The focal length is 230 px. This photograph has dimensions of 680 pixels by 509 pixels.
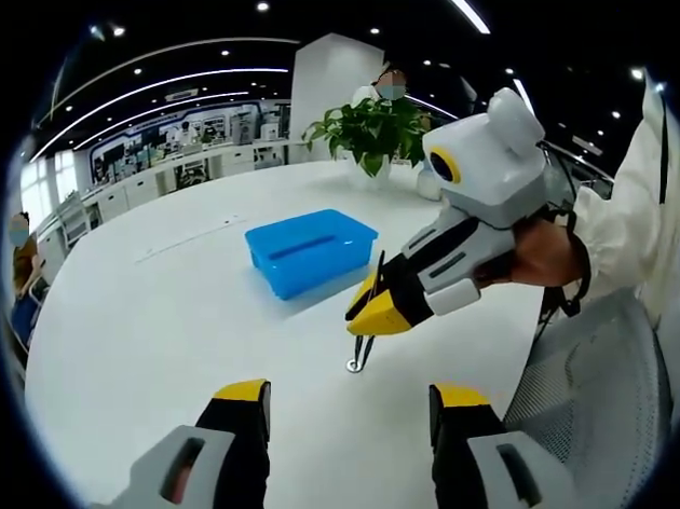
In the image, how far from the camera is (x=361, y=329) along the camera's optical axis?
15.8 cm

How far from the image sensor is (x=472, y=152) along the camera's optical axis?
0.324 feet

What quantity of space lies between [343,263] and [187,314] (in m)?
0.232

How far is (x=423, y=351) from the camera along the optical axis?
221mm

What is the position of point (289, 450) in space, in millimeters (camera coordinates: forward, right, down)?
(130, -44, 156)

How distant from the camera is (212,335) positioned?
22.3 cm

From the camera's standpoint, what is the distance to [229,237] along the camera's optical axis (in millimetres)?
420

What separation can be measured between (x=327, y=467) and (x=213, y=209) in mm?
622

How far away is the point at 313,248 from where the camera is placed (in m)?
0.383

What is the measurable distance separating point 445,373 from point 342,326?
12.7 centimetres

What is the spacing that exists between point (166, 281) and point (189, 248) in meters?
0.105

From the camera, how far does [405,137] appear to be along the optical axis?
56.8 cm

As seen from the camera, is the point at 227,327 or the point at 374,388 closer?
the point at 374,388

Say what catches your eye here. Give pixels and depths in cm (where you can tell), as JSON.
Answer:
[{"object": "tweezers", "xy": [367, 345], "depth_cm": 18.4}, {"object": "white column", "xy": [329, 76]}, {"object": "grey mesh chair", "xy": [583, 372]}]

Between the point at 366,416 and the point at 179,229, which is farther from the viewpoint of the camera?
the point at 179,229

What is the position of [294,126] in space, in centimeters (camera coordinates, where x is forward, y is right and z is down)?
(291.1, -68.6, -187.8)

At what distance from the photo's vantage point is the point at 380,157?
1.968 ft
